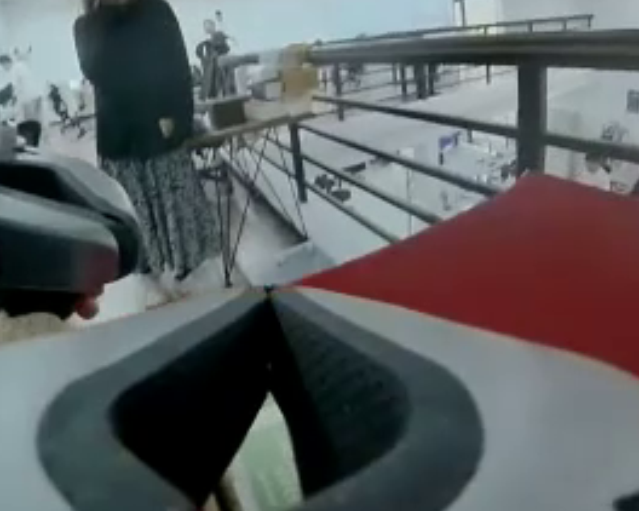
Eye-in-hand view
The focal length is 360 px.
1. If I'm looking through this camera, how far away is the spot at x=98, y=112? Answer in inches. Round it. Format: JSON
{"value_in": 48}
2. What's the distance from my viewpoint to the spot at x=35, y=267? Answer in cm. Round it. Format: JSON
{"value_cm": 12}
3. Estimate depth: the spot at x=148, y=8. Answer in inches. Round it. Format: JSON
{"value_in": 42}
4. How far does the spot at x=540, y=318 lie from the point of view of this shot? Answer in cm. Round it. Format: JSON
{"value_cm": 42}
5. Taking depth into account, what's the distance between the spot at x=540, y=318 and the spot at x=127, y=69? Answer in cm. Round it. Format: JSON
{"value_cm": 140}
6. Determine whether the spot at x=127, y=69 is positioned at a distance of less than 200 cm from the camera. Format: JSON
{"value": true}
